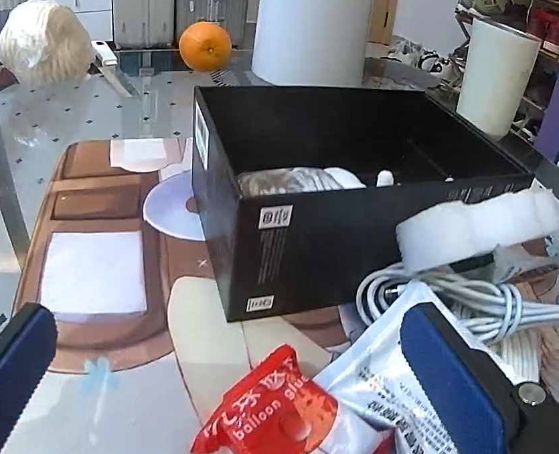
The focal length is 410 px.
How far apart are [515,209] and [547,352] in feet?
0.335

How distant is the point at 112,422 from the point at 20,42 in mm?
402

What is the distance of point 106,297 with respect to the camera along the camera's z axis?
193mm

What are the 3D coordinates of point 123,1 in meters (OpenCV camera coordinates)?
(-0.702, -1.032, 1.587)

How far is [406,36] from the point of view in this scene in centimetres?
241.1

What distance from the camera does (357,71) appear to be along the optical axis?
48.6cm

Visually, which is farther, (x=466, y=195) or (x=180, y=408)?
(x=466, y=195)

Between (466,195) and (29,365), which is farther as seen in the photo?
(466,195)

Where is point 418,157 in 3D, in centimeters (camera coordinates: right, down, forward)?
(10.8, -5.1, 30.2)

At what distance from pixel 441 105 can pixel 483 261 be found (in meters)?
0.141

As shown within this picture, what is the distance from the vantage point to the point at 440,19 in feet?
6.788

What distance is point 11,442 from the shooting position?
123 millimetres

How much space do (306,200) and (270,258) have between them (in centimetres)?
3.1

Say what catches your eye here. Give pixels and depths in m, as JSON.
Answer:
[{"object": "black box", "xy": [300, 250], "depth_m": 0.176}, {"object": "printed mat", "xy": [106, 344], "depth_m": 0.173}, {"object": "white packet", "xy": [373, 377], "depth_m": 0.162}, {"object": "red-and-white balloon glue packet", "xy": [293, 438], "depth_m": 0.133}, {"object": "knife", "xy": [112, 66], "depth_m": 0.458}]

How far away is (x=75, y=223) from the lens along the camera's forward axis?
231 mm

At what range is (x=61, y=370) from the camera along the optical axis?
15.6cm

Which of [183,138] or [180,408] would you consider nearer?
[180,408]

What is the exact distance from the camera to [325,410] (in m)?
0.142
